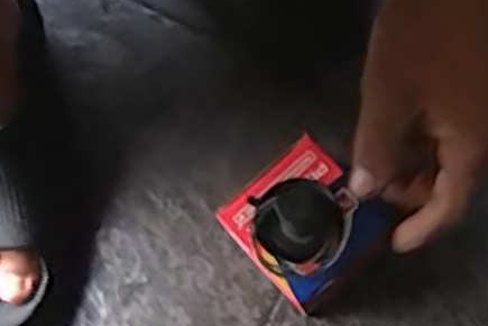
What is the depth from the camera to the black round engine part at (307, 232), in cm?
47.9
